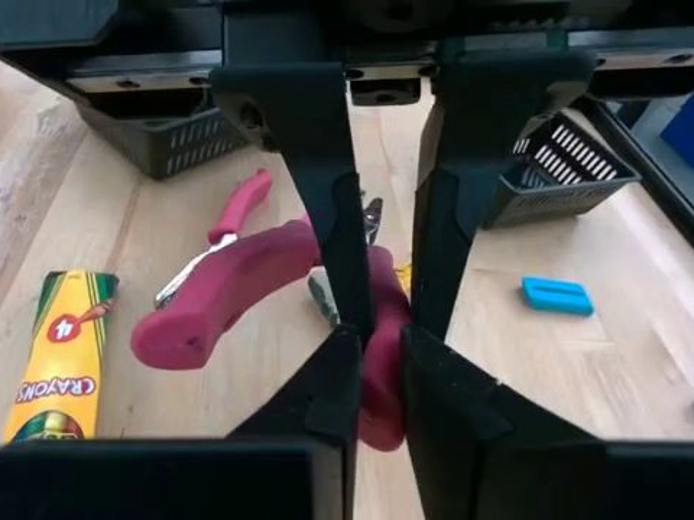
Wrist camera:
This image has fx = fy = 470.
- In a 1x2 grid whose cells are indexed by increasing x, which cell contains the yellow-and-green crayon box at column 54, row 412, column 0 or column 1?
- Column 0.
- To centre the yellow-and-green crayon box at column 54, row 412 in view, should the wrist camera pan left or right?
- Left.
